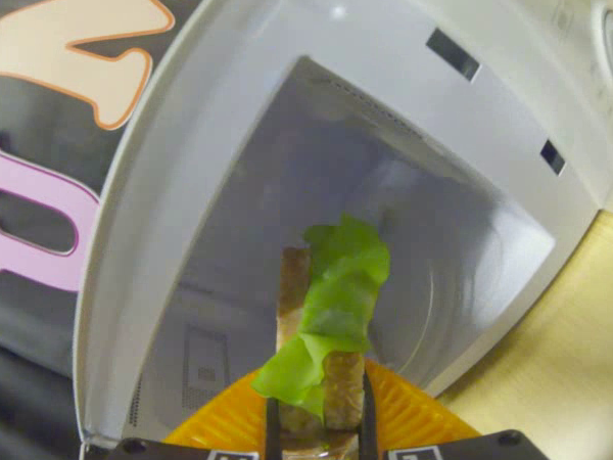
<question>How far off is point (480, 237) from whoever took this picture? Roughly is fine. Spell it out.</question>
<answer>twenty centimetres</answer>
<question>When you look at this photo, can you tell me which of the two, the food located at (328, 330) or point (413, 14), is positioned farther away from the camera that took it?</question>
<answer>the food located at (328, 330)</answer>
<question>What's the camera's distance to point (177, 178)? Roughly is fine. Spell it out.</question>
<answer>nine centimetres</answer>
<question>Estimate the distance that separates point (539, 316) and the food located at (328, 330). Roughly is fine. Spell it out.</question>
<answer>seventeen centimetres</answer>
<question>Quick check: how far is point (480, 237) from point (99, 286)? Roughly is fine. Spell it out.</question>
<answer>twenty-one centimetres</answer>
<question>How far does point (99, 286) lie from the point of view of this shot? Roughly is fine. Spell it out.</question>
<answer>ten centimetres</answer>
